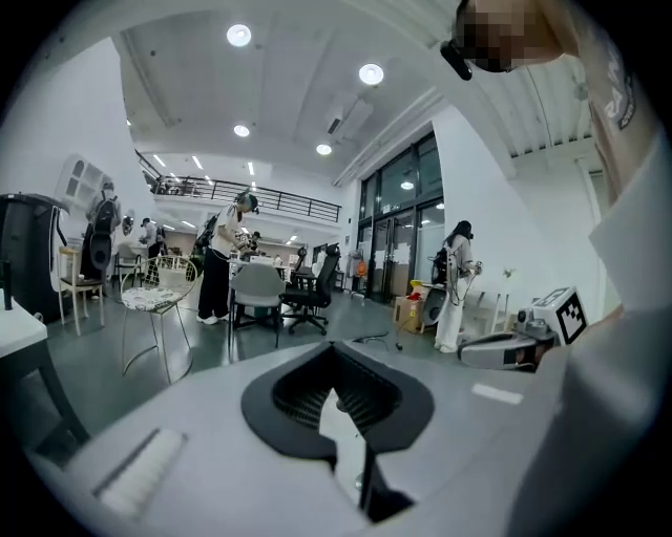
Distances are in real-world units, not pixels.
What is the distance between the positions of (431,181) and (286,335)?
434.1 centimetres

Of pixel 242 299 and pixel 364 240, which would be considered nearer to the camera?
pixel 242 299

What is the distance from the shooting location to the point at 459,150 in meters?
2.105

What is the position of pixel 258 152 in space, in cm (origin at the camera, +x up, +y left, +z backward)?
(434.7, 287.0, -493.0)

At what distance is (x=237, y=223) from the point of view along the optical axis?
5.322ft

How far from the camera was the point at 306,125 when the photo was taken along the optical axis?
4.106m

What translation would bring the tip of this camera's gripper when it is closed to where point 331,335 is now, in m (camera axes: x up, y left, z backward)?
(-0.777, 0.045, -1.712)

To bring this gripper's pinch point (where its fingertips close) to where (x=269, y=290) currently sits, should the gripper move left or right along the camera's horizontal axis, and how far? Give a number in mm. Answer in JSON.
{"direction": "left", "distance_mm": 554}

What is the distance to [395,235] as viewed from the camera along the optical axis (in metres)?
4.221

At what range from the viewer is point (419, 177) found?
352.8 cm

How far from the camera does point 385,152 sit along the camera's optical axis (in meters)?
4.154

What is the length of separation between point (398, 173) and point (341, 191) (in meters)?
2.883

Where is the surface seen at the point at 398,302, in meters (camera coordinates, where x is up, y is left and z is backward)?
(-0.608, -1.076, -2.520)

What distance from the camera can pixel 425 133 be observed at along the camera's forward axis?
3144 mm

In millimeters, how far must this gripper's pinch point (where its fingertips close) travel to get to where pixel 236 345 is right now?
1571

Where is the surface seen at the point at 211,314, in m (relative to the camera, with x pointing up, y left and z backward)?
(-0.558, 1.432, -1.540)

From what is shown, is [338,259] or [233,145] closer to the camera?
[338,259]

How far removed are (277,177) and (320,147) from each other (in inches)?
85.24

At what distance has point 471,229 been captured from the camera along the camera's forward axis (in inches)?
79.40

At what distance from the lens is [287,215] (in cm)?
541.9

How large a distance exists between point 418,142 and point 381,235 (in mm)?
2991

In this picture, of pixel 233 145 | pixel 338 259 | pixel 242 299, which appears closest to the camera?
pixel 242 299

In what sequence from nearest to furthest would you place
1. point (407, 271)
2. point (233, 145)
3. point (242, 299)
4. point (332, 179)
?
point (242, 299) < point (407, 271) < point (233, 145) < point (332, 179)

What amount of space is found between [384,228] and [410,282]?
6.800ft

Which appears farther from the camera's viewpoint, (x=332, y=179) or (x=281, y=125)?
(x=332, y=179)

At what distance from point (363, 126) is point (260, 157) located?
3.982 metres

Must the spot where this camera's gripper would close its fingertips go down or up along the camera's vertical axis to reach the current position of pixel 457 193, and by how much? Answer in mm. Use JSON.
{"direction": "up", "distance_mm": 1348}
